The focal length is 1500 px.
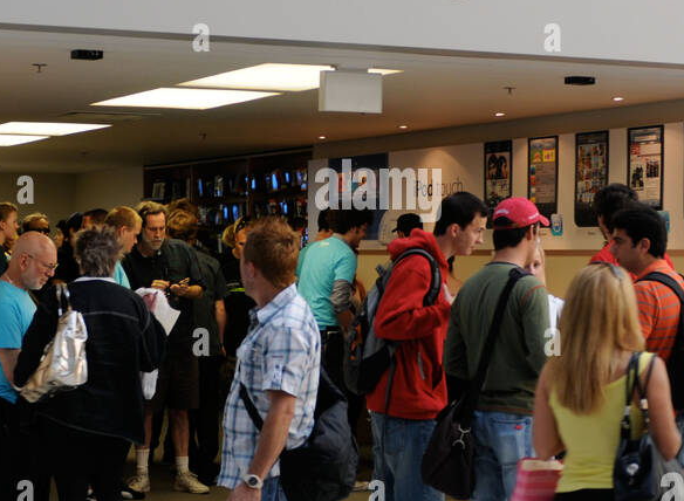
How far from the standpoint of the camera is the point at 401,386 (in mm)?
5557

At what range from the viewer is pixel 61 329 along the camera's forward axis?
18.5 ft

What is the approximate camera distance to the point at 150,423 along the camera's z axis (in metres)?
9.34

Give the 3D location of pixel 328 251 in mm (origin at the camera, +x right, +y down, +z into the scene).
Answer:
(-76, 3, 8473)

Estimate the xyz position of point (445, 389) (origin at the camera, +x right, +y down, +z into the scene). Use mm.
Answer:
(388, 520, 5596)

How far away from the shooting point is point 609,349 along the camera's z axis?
3.87 meters

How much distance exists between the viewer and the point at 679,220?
350 inches

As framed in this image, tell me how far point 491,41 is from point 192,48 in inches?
52.4

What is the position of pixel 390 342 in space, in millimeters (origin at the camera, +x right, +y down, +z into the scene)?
(181, 342, 5561)

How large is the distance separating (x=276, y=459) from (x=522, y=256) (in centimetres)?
143

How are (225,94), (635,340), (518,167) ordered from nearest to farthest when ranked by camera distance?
(635,340), (225,94), (518,167)

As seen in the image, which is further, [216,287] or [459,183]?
[459,183]

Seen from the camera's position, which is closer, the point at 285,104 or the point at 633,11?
the point at 633,11

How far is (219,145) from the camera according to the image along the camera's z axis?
13590mm

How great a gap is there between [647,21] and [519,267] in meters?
2.16

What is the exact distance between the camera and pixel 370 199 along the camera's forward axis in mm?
13137

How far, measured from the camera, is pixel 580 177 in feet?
32.2

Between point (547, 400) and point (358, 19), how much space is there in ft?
8.78

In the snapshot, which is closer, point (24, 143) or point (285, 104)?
point (285, 104)

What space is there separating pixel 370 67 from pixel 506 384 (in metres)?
2.23

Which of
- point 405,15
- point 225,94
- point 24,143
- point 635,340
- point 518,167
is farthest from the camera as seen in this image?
point 24,143

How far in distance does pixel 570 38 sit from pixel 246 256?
9.30 ft

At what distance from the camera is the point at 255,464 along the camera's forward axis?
4.24m
